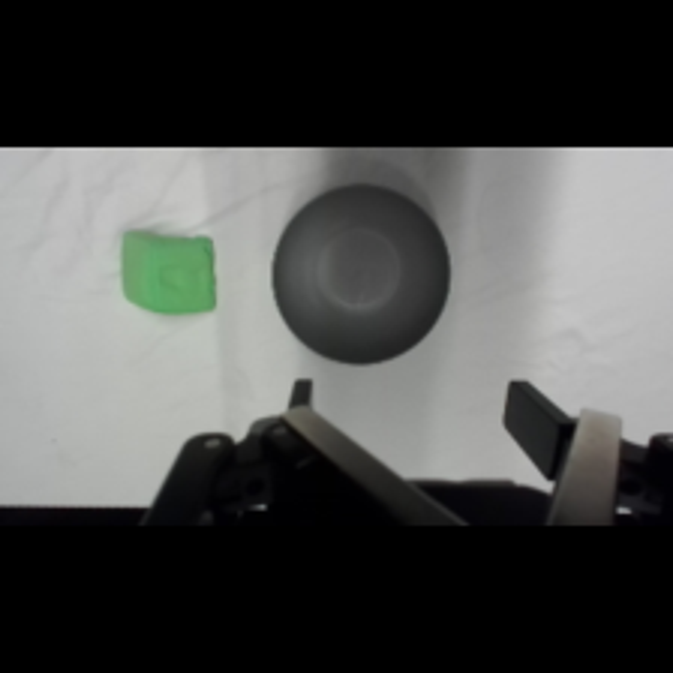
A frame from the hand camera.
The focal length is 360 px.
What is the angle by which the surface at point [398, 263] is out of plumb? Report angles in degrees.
71

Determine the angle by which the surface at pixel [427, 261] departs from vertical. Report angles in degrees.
31

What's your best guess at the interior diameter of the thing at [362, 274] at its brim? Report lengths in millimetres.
167

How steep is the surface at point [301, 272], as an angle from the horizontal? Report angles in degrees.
49

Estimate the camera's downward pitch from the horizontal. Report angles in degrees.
75

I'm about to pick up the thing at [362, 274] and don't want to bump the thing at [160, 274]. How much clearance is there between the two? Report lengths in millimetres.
78

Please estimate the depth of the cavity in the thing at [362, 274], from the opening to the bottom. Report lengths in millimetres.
50

